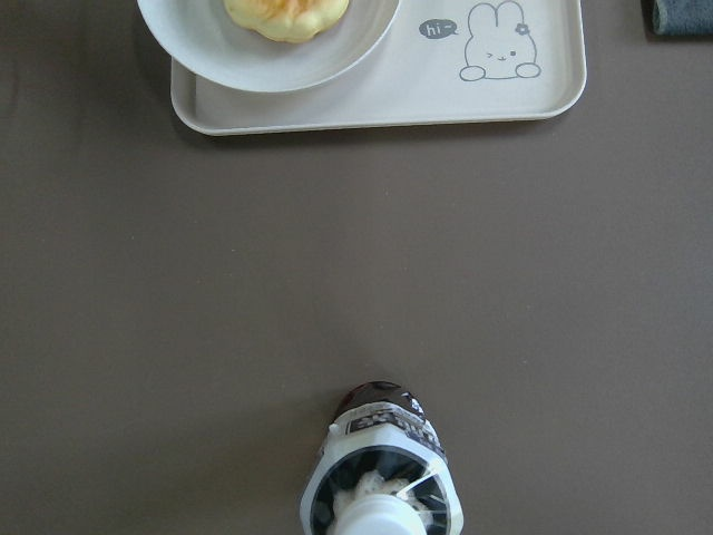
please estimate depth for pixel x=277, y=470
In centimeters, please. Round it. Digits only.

36

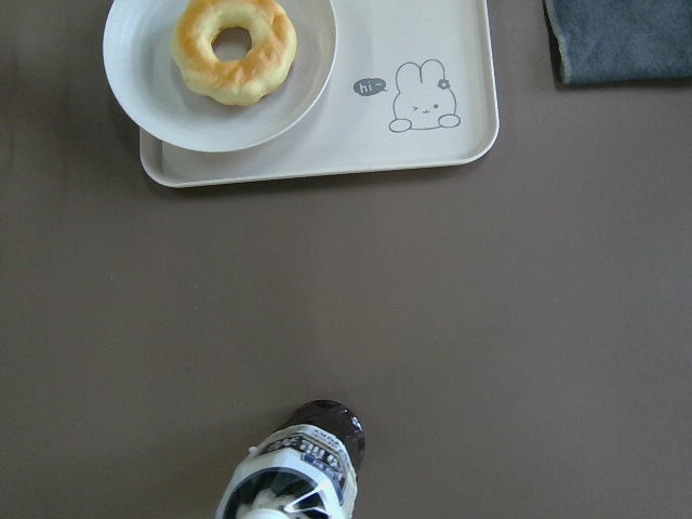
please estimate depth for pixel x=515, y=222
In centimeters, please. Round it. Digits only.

41

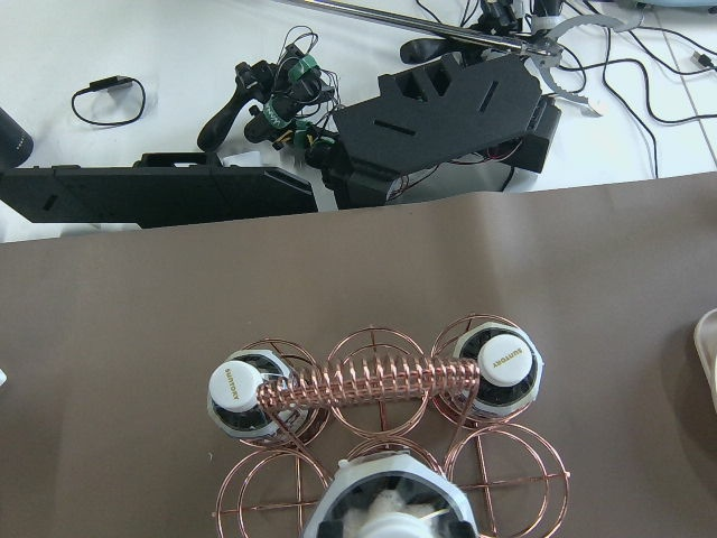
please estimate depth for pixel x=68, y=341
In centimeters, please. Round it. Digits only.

57

